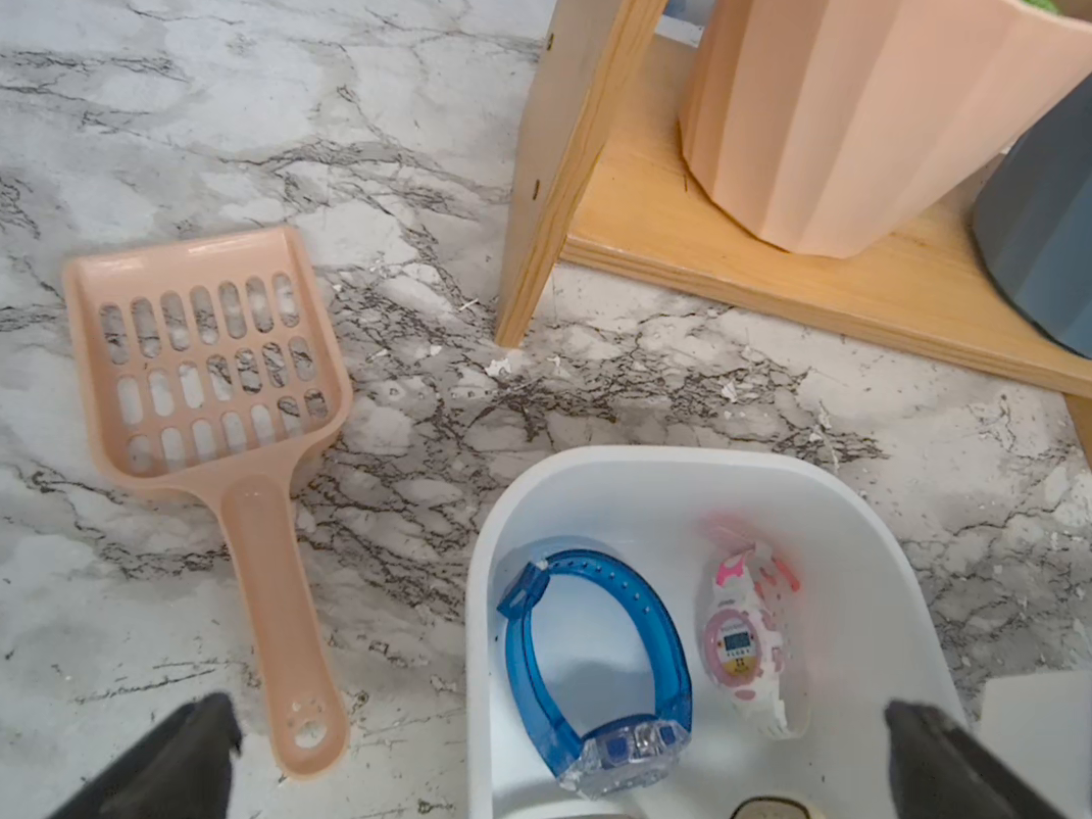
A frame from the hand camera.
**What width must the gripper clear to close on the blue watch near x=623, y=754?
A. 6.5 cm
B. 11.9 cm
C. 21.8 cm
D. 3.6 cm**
A. 6.5 cm

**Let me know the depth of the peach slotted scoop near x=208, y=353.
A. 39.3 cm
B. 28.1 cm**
B. 28.1 cm

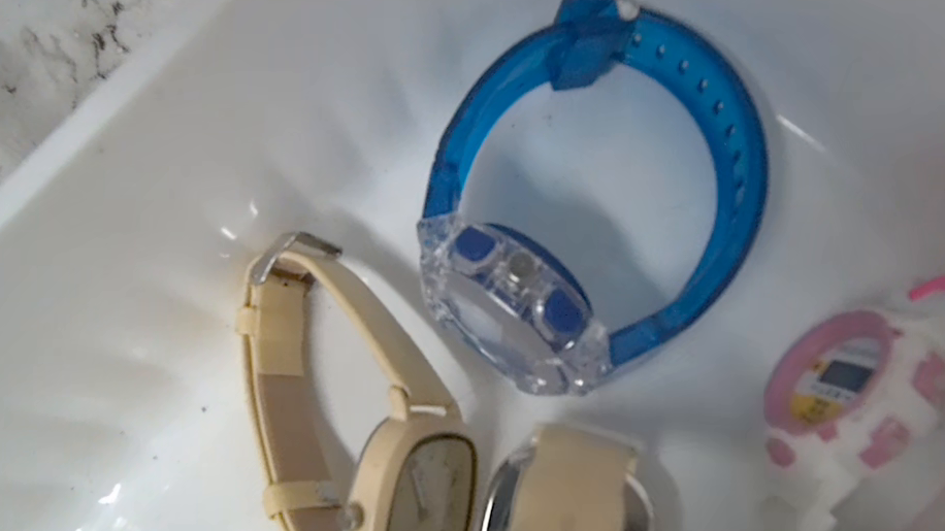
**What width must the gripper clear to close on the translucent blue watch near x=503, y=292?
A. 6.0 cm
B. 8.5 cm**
A. 6.0 cm

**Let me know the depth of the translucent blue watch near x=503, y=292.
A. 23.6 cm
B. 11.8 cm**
B. 11.8 cm

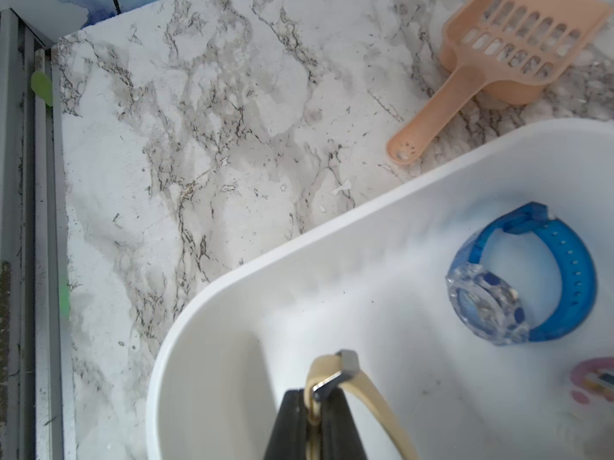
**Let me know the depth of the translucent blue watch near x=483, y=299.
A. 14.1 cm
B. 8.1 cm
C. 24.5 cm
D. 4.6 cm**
A. 14.1 cm

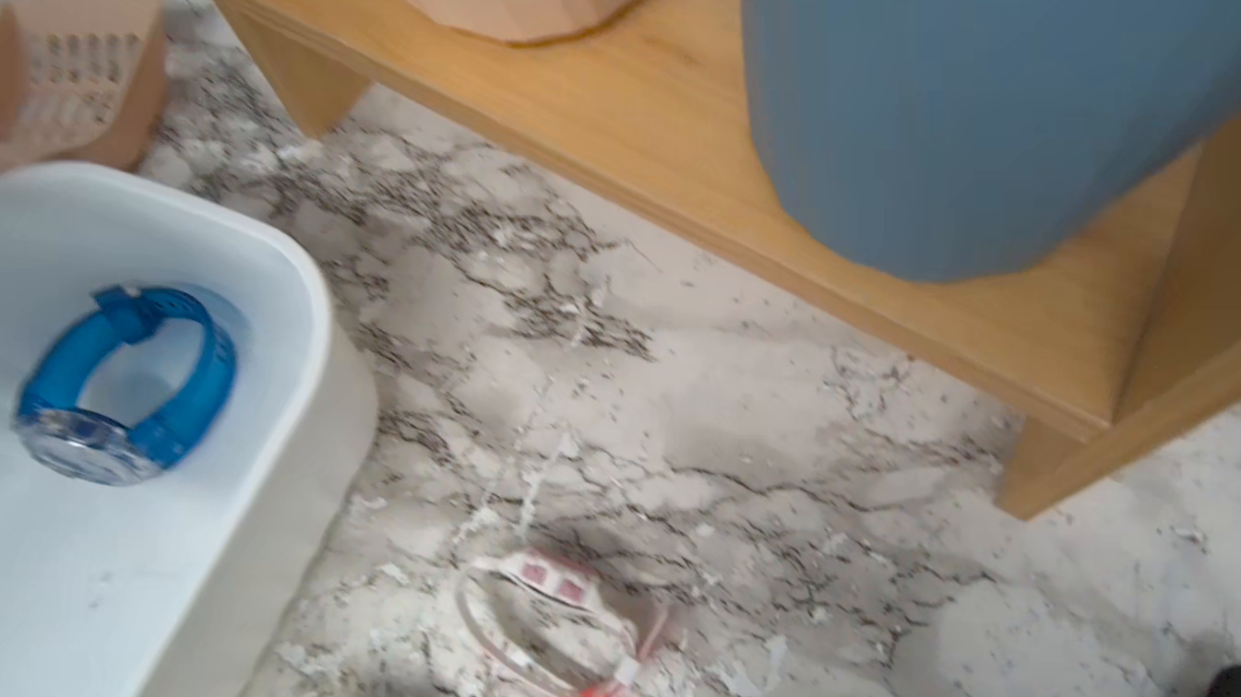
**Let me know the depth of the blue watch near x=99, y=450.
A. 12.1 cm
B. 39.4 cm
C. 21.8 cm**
C. 21.8 cm

